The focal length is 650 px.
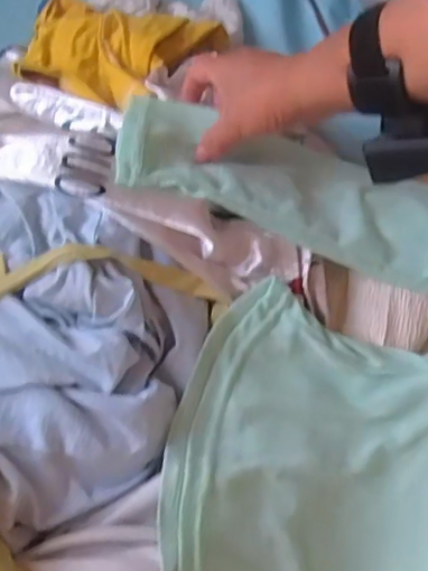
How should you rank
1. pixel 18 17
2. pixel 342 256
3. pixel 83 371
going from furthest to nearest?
pixel 18 17
pixel 342 256
pixel 83 371

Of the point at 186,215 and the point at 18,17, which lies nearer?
the point at 186,215

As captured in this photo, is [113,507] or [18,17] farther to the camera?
[18,17]

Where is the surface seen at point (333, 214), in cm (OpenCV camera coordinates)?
(9.2, -5.5, 49.2)

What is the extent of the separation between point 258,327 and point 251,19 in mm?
389

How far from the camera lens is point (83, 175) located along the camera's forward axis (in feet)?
1.51

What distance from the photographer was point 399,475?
46.3 centimetres

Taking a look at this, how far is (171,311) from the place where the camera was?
0.47 meters

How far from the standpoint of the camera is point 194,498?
42.9 centimetres

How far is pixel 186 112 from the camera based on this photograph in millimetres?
490

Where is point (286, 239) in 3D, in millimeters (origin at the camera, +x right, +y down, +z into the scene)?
(55, -36, 484)

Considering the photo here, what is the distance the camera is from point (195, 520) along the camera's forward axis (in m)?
0.42

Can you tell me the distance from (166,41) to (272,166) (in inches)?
6.57

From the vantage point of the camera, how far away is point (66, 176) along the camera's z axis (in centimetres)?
45.7

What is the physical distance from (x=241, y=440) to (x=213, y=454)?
0.02 meters

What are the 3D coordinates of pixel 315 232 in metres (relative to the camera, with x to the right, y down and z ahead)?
(0.076, -0.041, 0.483)

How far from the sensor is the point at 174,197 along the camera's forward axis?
1.534 feet

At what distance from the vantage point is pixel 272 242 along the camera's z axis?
19.12 inches

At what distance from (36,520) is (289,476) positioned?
169 millimetres

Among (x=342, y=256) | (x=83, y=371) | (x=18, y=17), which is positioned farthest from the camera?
(x=18, y=17)

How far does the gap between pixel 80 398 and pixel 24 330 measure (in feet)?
0.20

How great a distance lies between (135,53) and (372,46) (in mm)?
252
